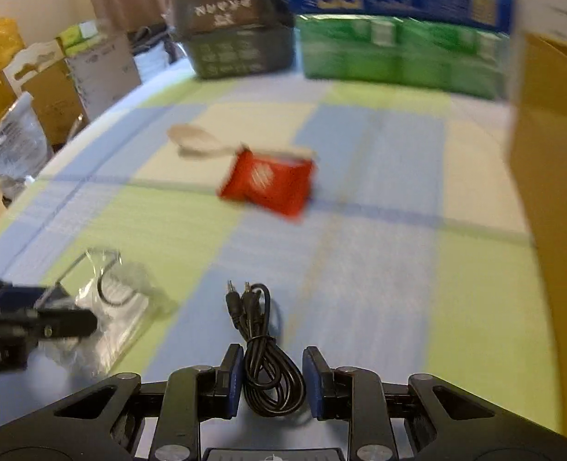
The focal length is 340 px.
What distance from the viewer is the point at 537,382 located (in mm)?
134

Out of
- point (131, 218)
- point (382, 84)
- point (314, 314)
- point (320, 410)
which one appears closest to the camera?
point (320, 410)

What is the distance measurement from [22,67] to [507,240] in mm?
1600

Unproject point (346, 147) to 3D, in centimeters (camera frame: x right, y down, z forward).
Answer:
(5.8, -7.7, 30.9)

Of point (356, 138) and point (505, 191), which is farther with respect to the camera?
point (356, 138)

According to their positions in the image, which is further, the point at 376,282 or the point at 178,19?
the point at 178,19

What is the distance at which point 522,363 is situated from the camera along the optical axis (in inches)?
5.68

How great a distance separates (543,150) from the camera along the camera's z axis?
183 millimetres

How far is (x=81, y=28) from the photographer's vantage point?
102.3 cm

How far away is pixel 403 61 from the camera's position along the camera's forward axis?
37.6cm

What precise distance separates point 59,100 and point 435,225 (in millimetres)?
1197

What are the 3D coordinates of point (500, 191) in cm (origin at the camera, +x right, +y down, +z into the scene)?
(17.8, -3.7, 24.4)

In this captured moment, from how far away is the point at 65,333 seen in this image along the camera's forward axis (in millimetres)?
157

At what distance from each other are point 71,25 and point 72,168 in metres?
1.774

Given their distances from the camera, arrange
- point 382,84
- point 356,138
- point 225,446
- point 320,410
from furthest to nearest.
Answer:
point 382,84 > point 356,138 > point 225,446 > point 320,410

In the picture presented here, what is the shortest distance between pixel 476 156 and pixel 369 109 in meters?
0.134

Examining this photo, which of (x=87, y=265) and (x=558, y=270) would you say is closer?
(x=558, y=270)

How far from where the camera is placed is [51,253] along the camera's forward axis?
0.262 metres

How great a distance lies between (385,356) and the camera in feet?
0.537

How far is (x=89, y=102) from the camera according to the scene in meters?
0.984

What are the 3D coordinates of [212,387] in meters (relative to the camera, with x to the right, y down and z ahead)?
(-0.020, 0.044, 0.090)

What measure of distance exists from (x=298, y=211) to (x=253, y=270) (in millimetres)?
61

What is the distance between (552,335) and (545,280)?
0.039 meters
